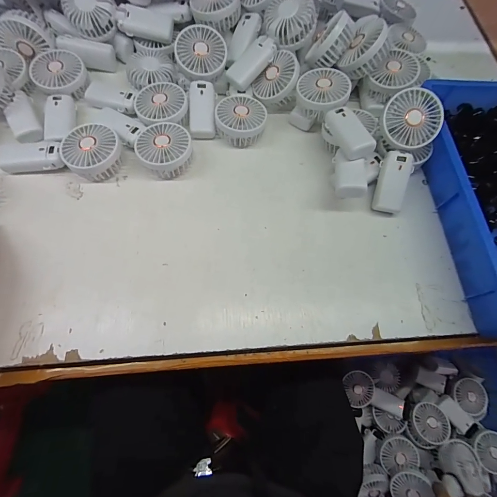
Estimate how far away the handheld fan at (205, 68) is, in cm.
50.9
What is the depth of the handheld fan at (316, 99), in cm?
50.6
